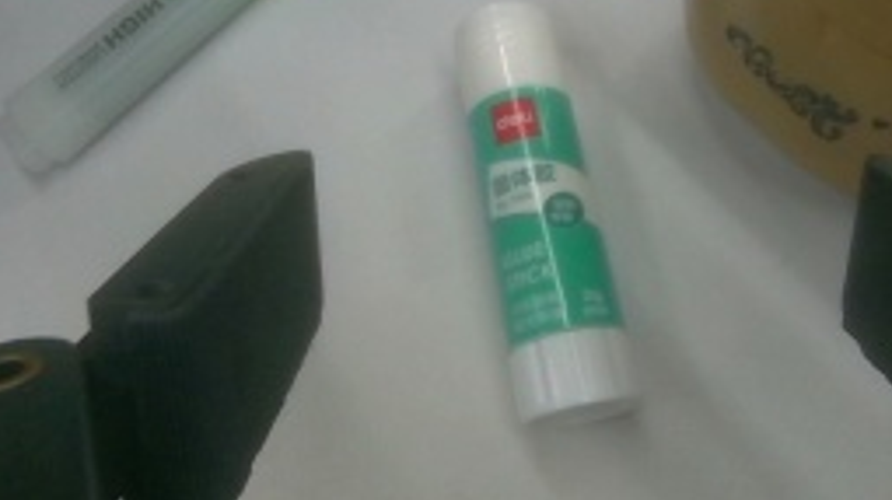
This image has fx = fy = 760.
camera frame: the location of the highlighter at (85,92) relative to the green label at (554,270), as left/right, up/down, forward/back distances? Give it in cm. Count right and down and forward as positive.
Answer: (-12.7, -4.0, 5.7)
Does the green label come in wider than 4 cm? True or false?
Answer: False.
